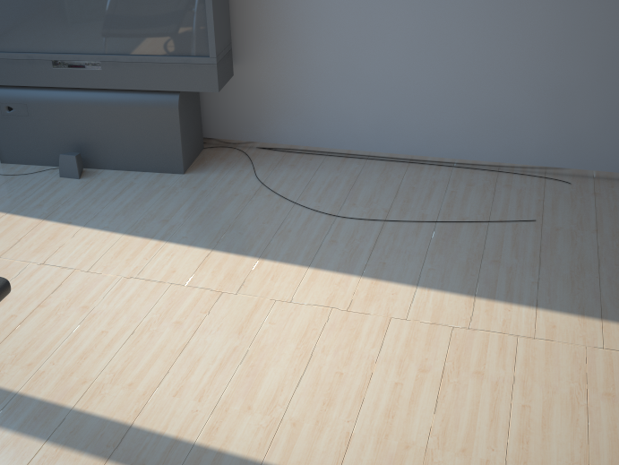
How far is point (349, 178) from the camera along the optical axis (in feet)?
14.9

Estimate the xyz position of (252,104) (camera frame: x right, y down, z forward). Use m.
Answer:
(-0.35, -0.78, 4.82)

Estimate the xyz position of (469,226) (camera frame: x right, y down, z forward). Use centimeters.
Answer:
(79, -3, 401)

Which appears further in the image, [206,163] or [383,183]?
[206,163]

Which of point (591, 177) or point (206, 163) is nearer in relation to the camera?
point (591, 177)

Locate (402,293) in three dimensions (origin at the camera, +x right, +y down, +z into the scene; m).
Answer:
(0.40, 0.26, 3.48)

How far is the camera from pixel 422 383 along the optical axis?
9.70 ft

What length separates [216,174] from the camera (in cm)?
462

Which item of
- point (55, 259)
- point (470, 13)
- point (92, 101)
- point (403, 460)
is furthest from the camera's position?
point (92, 101)

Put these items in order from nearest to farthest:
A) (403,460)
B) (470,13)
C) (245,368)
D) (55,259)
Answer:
(403,460), (245,368), (55,259), (470,13)

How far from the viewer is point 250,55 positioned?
468 centimetres

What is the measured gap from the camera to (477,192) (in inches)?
171

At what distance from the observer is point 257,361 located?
121 inches

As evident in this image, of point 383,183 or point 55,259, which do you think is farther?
point 383,183

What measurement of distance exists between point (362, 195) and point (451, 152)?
0.66 m

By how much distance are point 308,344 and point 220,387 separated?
0.42 meters

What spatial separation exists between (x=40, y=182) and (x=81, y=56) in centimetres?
77

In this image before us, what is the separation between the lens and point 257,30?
15.1 ft

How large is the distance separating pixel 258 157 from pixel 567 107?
176 cm

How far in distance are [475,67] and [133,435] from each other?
8.99ft

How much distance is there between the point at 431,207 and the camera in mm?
4197

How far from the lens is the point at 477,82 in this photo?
4.40 m

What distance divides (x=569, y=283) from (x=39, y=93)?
3.09 m
